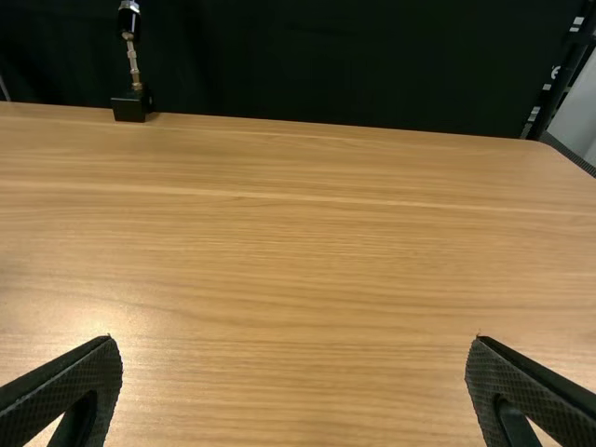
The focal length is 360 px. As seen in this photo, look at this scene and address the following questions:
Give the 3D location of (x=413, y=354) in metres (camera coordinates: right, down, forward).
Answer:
(0.088, 0.095, 0.264)

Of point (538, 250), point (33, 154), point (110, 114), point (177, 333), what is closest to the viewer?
point (177, 333)

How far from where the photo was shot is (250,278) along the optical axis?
311 mm

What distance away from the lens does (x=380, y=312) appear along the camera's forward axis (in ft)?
0.961

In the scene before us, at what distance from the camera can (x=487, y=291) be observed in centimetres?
32.1

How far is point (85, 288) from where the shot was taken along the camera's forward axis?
28.7 cm

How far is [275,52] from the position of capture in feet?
2.367

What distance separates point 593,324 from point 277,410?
10.82 inches

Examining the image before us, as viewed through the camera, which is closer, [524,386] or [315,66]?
[524,386]

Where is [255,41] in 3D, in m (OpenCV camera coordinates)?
(-0.072, -0.363, 0.710)

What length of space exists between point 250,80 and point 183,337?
625 mm

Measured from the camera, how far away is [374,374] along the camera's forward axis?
9.76 inches

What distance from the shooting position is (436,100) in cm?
79.2

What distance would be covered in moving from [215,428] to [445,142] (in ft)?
1.763

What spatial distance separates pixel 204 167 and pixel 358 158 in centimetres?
21.3

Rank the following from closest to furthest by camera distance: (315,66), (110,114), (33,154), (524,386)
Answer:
(524,386) < (33,154) < (110,114) < (315,66)

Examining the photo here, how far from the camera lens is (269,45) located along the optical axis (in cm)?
71.3

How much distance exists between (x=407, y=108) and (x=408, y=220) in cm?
49.1

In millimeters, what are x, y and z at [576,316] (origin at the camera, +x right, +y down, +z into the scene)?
(243, 78, 306)

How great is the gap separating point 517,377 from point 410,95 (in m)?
0.802

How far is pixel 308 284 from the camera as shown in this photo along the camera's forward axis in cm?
31.2

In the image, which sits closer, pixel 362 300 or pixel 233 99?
pixel 362 300
